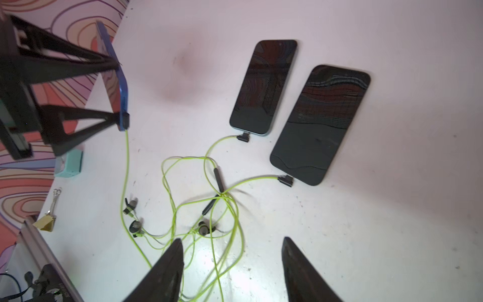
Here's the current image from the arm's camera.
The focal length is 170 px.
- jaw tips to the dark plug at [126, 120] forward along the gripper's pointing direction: 14 centimetres.
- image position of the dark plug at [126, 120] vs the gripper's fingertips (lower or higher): Higher.
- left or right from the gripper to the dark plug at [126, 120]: Left.
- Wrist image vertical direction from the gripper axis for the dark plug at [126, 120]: Up.
